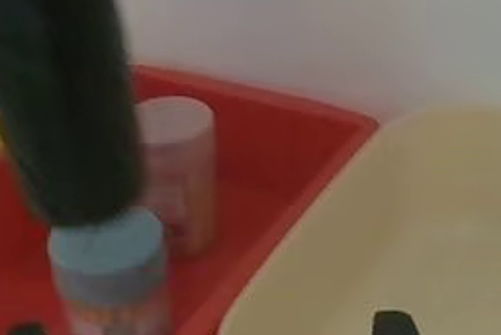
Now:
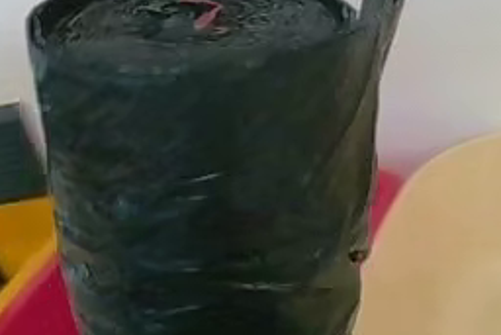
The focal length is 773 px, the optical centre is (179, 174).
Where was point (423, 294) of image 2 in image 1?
[375, 228]
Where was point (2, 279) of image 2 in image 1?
out of view
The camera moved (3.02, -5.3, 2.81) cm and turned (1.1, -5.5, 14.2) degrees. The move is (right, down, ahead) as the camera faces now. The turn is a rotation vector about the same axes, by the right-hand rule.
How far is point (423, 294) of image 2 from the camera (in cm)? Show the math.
Same point in image 1: (375, 228)
Lens distortion: small
Without the rotation = (375, 228) rotated by (-1.1, 5.5, -14.2) degrees = (465, 184)
Disparity in y = 184 − 294 = -110 px
Pixels from centre = 184 − 174 = 10 px
Depth = (focal length × move down − pixels from centre × move ahead) / disparity = (773 × (-5.3) − 10 × 2.81) / (-110) = (-4096.9 − 28.1) / (-110) = -4125 / (-110) = 37.5 cm
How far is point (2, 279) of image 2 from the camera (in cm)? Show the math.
Same point in image 1: out of view, so can't triangulate
Depth ≈ 52.5 cm
